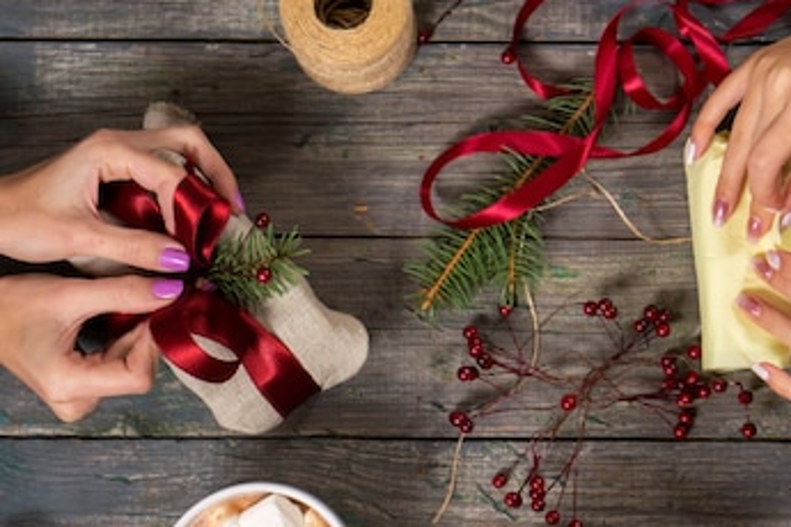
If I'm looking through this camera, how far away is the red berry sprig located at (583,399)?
1.162 m
